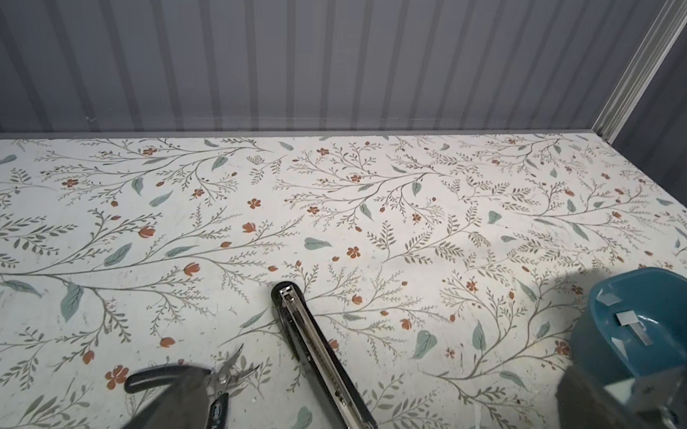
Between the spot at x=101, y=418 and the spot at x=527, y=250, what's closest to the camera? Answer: the spot at x=101, y=418
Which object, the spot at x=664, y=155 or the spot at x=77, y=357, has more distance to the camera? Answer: the spot at x=664, y=155
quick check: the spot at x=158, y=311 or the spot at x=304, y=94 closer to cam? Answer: the spot at x=158, y=311
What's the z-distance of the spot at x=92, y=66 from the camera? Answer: 50.9 centimeters
